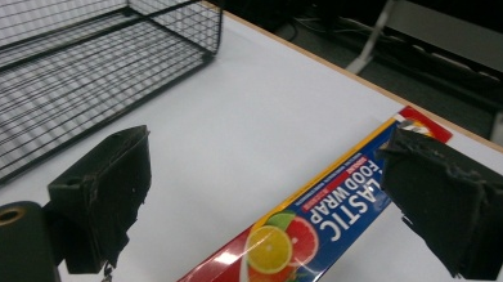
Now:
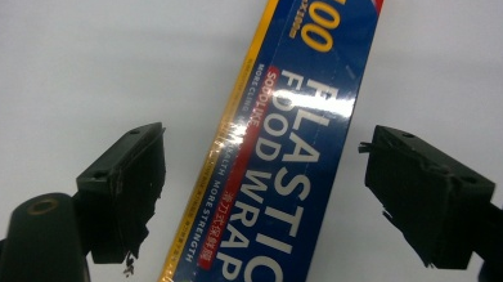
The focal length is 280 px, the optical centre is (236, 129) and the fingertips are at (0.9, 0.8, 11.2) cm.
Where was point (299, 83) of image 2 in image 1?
[375, 169]
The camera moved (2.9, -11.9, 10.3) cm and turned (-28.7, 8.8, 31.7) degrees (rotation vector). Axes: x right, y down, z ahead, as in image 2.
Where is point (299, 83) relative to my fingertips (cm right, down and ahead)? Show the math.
In image 1: (375, 169)
Lens distortion: small
Corrected for the turn = (375, 169) rotated by (28.7, -8.8, -31.7) degrees = (299, -42)
Shift in y = -42 − 83 = -125 px
Pixels from centre = -42 − 129 = -171 px
Depth = (focal length × move down − pixels from centre × move ahead) ÷ shift = (280 × (-11.9) − (-171) × 10.3) ÷ (-125) = (-3332 − (-1761.3)) ÷ (-125) = -1570.7 ÷ (-125) = 12.6 cm
Right of the camera = (x − centre x) × depth ÷ focal length = (299 − 236) × 12.6 ÷ 280 = 2.8 cm
Down from the camera = (y − centre y) × depth ÷ focal length = (83 − 129) × 12.6 ÷ 280 = -2.1 cm
Offset = (right, down, depth) − fingertips = (2.8, -2.1, 12.6) − (0.9, 0.8, 11.2) = (1.9, -2.9, 1.4) cm
If I closed now, would that point be between the fingertips? no
